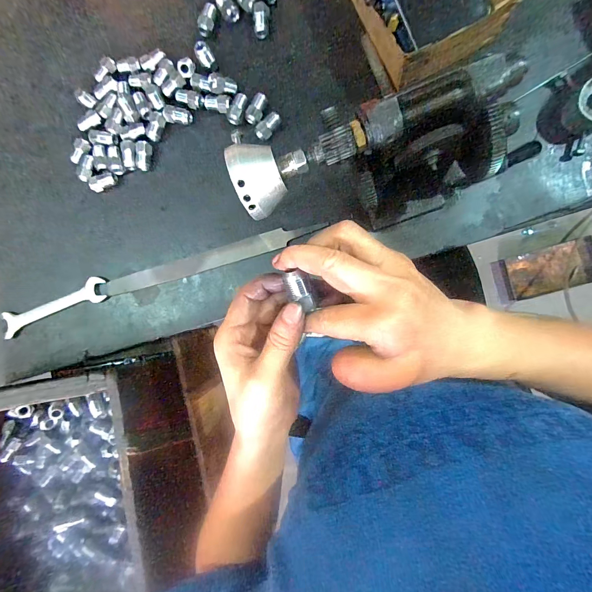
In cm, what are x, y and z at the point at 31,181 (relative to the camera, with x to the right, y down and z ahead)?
(-37.3, -16.1, 44.7)

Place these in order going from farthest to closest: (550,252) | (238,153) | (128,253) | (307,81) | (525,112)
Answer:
(550,252), (128,253), (307,81), (525,112), (238,153)

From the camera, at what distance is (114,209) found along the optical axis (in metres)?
0.428

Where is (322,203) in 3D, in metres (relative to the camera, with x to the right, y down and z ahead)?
(0.031, -0.108, 0.371)

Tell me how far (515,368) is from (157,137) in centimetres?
45.5

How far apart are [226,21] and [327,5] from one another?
0.125 metres

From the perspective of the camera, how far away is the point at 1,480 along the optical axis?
1.365 feet

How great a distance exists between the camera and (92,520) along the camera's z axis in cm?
40.1

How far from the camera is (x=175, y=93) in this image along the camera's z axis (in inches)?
15.69

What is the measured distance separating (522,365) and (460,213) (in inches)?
8.00

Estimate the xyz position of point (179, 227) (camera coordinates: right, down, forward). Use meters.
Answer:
(-0.152, -0.090, 0.416)

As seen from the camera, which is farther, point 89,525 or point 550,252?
point 550,252

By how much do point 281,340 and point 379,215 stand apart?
0.739 ft

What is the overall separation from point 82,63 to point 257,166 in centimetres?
42.7

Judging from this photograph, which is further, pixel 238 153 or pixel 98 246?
pixel 98 246

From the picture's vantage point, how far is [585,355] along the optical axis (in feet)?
0.746

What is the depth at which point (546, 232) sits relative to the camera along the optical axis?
2.859 ft

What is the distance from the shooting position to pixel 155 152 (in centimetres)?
40.9

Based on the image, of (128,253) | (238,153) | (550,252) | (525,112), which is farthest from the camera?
(550,252)

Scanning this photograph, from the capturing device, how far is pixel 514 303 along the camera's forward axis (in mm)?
886

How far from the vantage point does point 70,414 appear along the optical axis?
417mm

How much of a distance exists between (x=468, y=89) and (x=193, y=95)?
326mm
